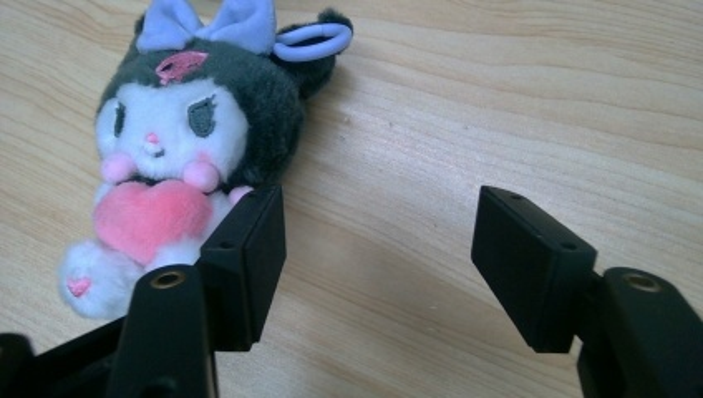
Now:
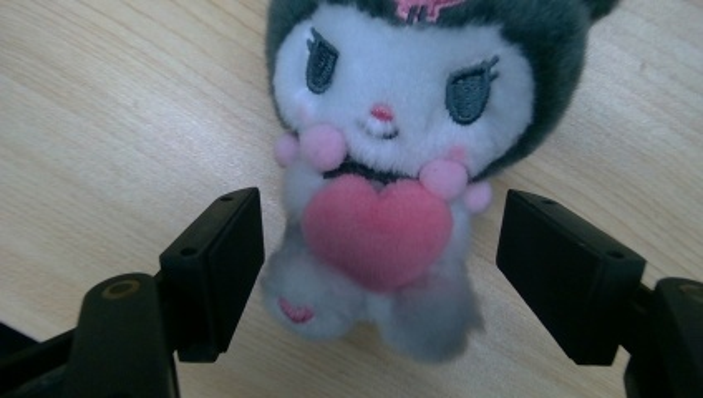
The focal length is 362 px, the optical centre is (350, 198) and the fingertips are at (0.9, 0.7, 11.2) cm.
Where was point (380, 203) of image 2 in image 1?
[144, 191]
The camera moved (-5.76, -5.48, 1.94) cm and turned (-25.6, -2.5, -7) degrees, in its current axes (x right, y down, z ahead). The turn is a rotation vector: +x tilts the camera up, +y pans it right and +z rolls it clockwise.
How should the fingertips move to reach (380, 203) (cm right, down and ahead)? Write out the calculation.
Same point in image 1: (144, 191)
Lens distortion: small
Without the rotation = (144, 191) rotated by (25.6, 2.5, 7) degrees = (152, -10)
Shift in x = 152 - 380 = -228 px
Pixels from centre = 152 - 350 = -198 px
Depth = (focal length × move right - pixels from centre × move ahead) / shift = (362 × (-5.76) - (-198) × 1.94) / (-228) = (-2085.12 - (-384.12)) / (-228) = -1701 / (-228) = 7.5 cm
Right of the camera = (x - centre x) × depth / focal length = (380 - 350) × 7.5 / 362 = 0.6 cm
Down from the camera = (y - centre y) × depth / focal length = (203 - 198) × 7.5 / 362 = 0.1 cm
Offset = (right, down, depth) - fingertips = (0.6, 0.1, 7.5) - (0.9, 0.7, 11.2) = (-0.3, -0.6, -3.7) cm
Between the fingers? maybe
